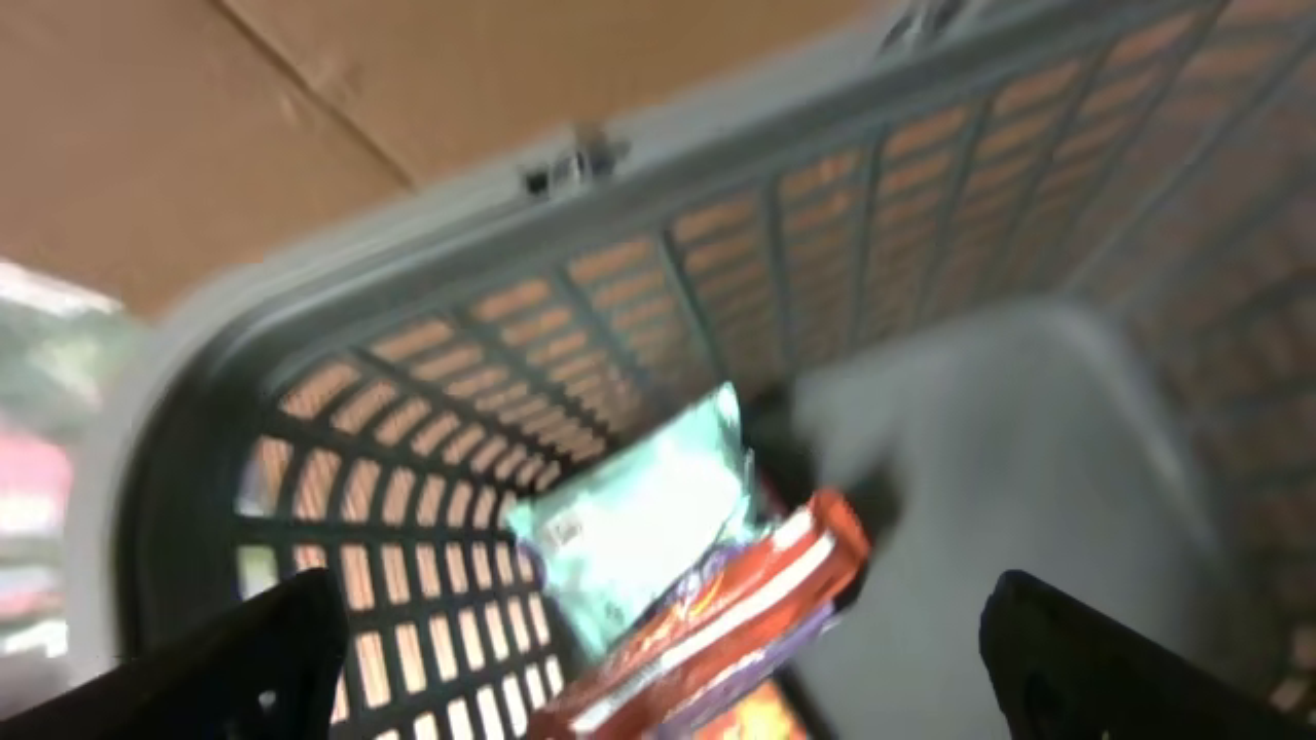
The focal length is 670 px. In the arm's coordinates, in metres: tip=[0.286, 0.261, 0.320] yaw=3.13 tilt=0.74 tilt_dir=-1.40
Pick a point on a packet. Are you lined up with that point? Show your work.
Packet: at (702, 650)
Spot straight below the gripper: (744, 572)
Gap right in the picture ≈ -0.017 m
Gap up in the picture ≈ -0.033 m
Picture right, in the arm's axes = (cos(yaw), sin(yaw)) = (cos(3.13), sin(3.13)) = (-1.000, 0.012)
Picture up, in the arm's axes = (-sin(yaw), cos(yaw)) = (-0.012, -1.000)
Move = gap right × picture right + gap up × picture up = -0.017 × (-1.000, 0.012) + (-0.033) × (-0.012, -1.000) = (0.017, 0.033) m
New position = tip + move = (0.286, 0.261) + (0.017, 0.033) = (0.303, 0.294) m
Length of the move = √(0.017² + 0.033²) = 0.037 m
Lined up (within 0.02 m)? 0.037 ≥ 0.02, so no
